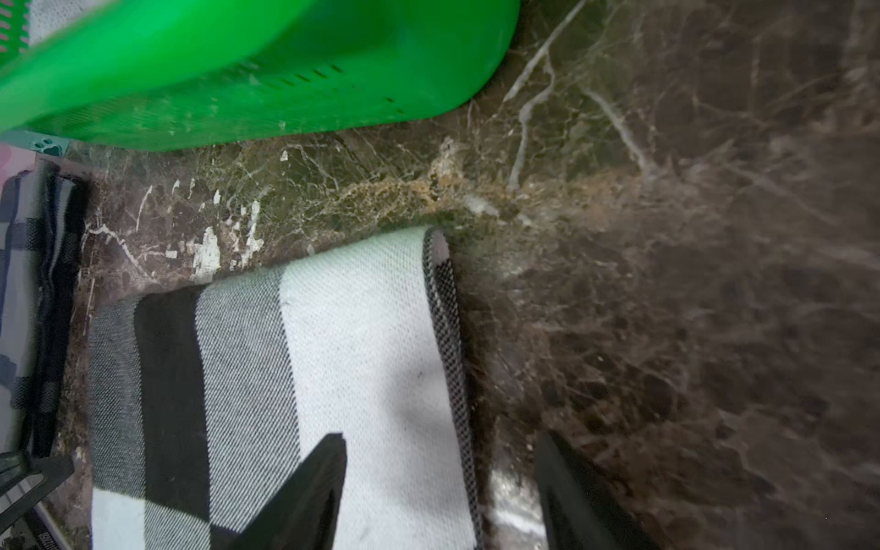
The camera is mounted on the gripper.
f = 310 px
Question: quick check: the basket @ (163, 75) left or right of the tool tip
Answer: My answer: left.

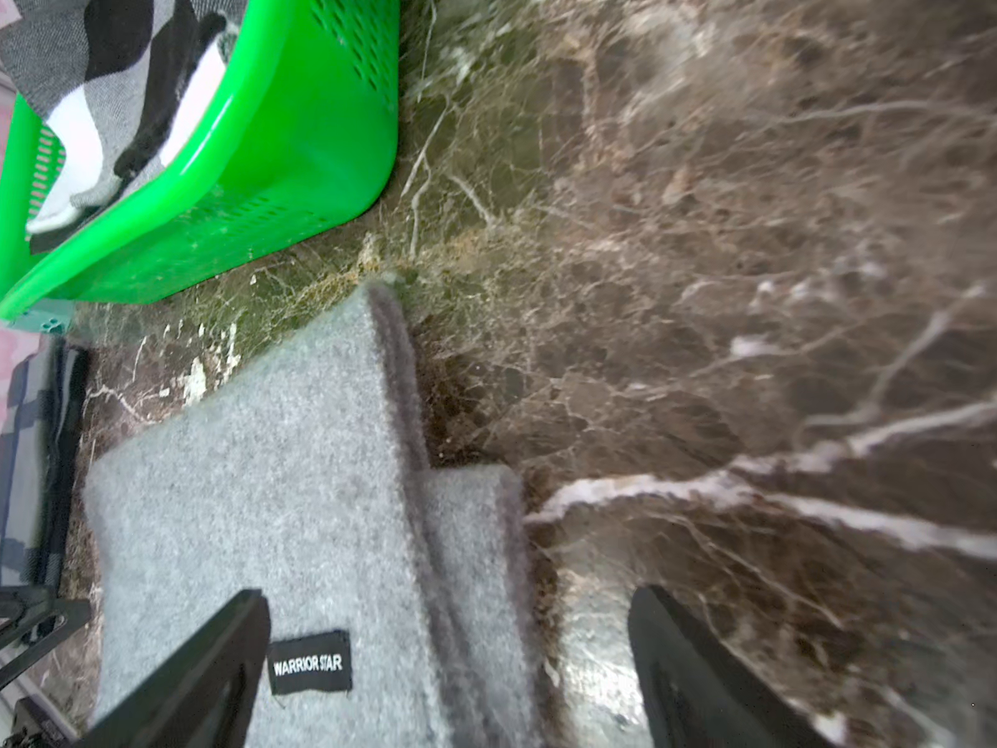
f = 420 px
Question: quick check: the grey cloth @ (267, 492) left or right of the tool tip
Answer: My answer: left.

